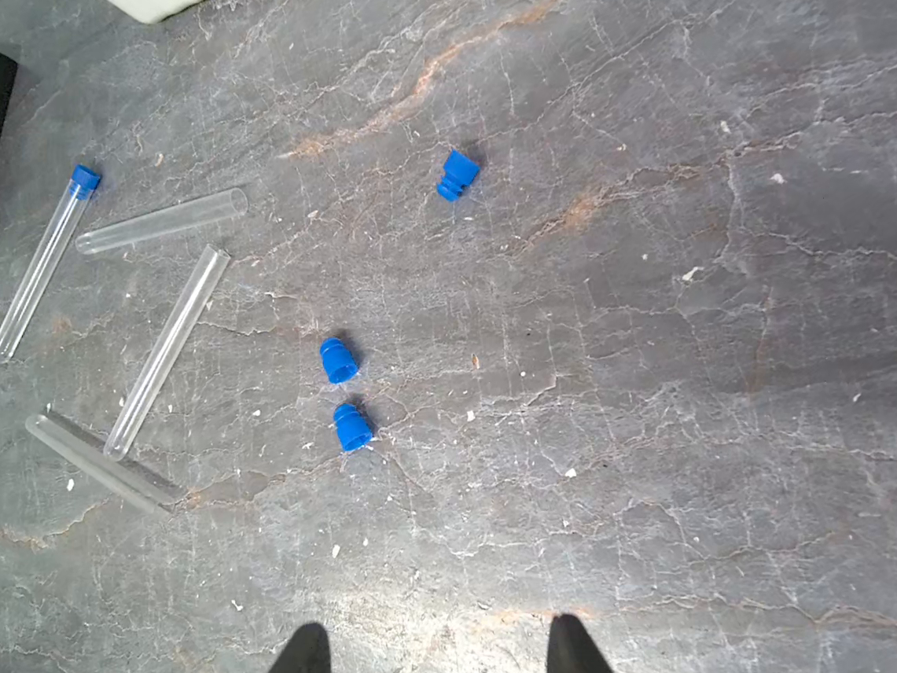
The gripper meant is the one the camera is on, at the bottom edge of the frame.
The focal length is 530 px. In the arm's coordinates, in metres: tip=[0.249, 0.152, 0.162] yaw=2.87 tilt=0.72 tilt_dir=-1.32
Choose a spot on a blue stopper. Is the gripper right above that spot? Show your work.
Blue stopper: pixel (461, 167)
Going straight down, the gripper lands at: (573, 536)
Error right in the image ≈ -0.046 m
Error up in the image ≈ 0.164 m
Image right, in the arm's axes = (cos(yaw), sin(yaw)) = (cos(2.87), sin(2.87)) = (-0.963, 0.268)
Image up, in the arm's axes = (-sin(yaw), cos(yaw)) = (-0.268, -0.963)
Move = error right × image right + error up × image up = -0.046 × (-0.963, 0.268) + 0.164 × (-0.268, -0.963) = (0.000, -0.170) m
Target = tip + move = (0.249, 0.152) + (0.000, -0.170) = (0.249, -0.018) m
Distance to move = √(0.000² + (-0.170)²) = 0.170 m
Lined up (within 0.02 m)? 0.170 ≥ 0.02, so no
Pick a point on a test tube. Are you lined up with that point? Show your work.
Test tube: pixel (84, 180)
Going straight down, the gripper lands at: (573, 536)
Error right in the image ≈ -0.340 m
Error up in the image ≈ 0.215 m
Image right, in the arm's axes = (cos(yaw), sin(yaw)) = (cos(2.87), sin(2.87)) = (-0.963, 0.268)
Image up, in the arm's axes = (-sin(yaw), cos(yaw)) = (-0.268, -0.963)
Move = error right × image right + error up × image up = -0.340 × (-0.963, 0.268) + 0.215 × (-0.268, -0.963) = (0.270, -0.298) m
Target = tip + move = (0.249, 0.152) + (0.270, -0.298) = (0.519, -0.146) m
Distance to move = √(0.270² + (-0.298)²) = 0.402 m
Lined up (within 0.02 m)? 0.402 ≥ 0.02, so no
